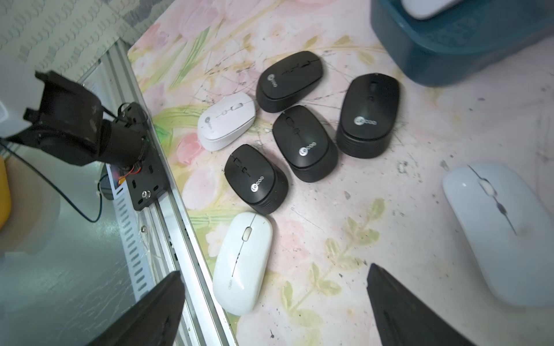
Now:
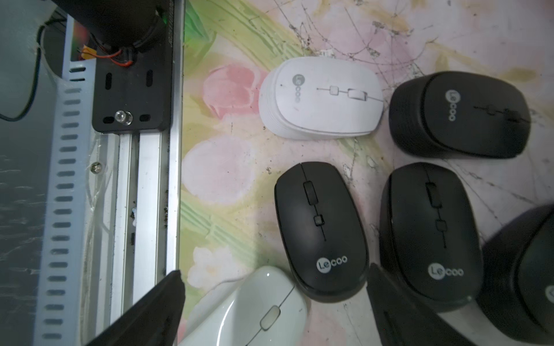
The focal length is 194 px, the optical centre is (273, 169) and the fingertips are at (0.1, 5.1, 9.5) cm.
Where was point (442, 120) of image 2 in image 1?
[273, 89]
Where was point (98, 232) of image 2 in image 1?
[156, 260]
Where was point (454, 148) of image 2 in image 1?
[288, 94]
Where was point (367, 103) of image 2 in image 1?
[244, 106]
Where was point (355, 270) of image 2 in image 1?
[269, 179]
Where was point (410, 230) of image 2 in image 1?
[285, 143]
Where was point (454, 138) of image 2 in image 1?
[286, 90]
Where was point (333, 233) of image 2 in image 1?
[252, 170]
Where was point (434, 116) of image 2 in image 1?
[269, 90]
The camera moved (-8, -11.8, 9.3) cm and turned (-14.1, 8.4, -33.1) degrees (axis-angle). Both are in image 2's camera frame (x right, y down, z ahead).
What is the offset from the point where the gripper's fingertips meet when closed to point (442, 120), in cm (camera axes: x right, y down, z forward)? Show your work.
Same point in image 1: (273, 89)
Lens distortion: small
With the camera's turn undone = (273, 89) rotated by (14.1, -8.4, 33.1) degrees = (308, 36)
Disparity in x = 308 - 442 = -134 px
Pixels from centre = 308 - 273 = 35 px
Depth = (focal length * move right - pixels from centre * move ahead) / disparity = (194 * (-8) - 35 * 9.3) / (-134) = (-1552 - 325.5) / (-134) = -1877.5 / (-134) = 14.0 cm
Right of the camera ≈ 12.2 cm
Down from the camera ≈ -3.3 cm
Offset = (right, down, depth) - fingertips = (12.2, -3.3, 14.0) - (0.1, 5.1, 9.5) = (12.1, -8.4, 4.5) cm
Between the fingers? no
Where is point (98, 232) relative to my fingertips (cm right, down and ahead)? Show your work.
Same point in image 1: (156, 260)
Lens distortion: small
With the camera's turn undone = (156, 260) rotated by (14.1, -8.4, 33.1) degrees = (99, 126)
Disparity in y = 126 - 232 = -106 px
Pixels from centre = 126 - 169 = -43 px
Depth = (focal length * move down - pixels from centre * move ahead) / disparity = (194 * (-11.8) - (-43) * 9.3) / (-106) = (-2289.2 - (-399.9)) / (-106) = -1889.3 / (-106) = 17.8 cm
Right of the camera ≈ -16.1 cm
Down from the camera ≈ 5.4 cm
Offset = (right, down, depth) - fingertips = (-16.1, 5.4, 17.8) - (0.1, 5.1, 9.5) = (-16.2, 0.3, 8.3) cm
Between the fingers? no
